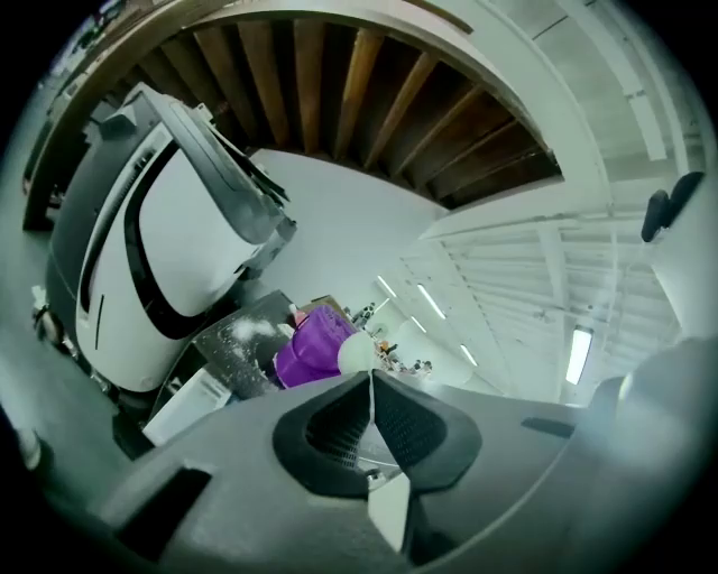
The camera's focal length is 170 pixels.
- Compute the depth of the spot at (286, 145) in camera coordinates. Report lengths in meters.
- It's about 1.221 meters away.
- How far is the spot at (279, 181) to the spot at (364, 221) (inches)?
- ~34.7 inches
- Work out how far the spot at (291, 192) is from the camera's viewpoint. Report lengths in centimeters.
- Approximately 135.9 centimeters.
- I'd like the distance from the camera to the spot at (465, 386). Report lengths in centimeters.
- I'd estimate 489.9 centimeters.
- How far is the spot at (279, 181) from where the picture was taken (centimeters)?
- Depth: 131.3 centimeters.
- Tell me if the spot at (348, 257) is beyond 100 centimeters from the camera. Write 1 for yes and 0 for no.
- 1
